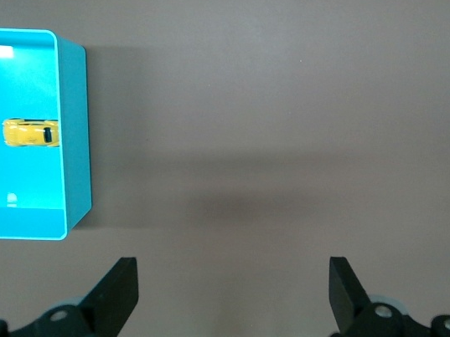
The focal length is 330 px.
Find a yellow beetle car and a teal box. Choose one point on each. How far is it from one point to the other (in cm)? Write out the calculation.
Yellow beetle car: pixel (20, 131), depth ~ 55.7 cm
Teal box: pixel (37, 159), depth ~ 59.2 cm
Offset in the image plane ~ 5.0 cm
Depth offset = 59.2 - 55.7 = 3.5 cm
Total distance = sqrt(offset in the image plane**2 + depth offset**2) = sqrt(5.0**2 + 3.5**2) = 6.1 cm
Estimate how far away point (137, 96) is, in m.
0.575
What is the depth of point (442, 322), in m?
0.097
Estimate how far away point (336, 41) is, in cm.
56.3
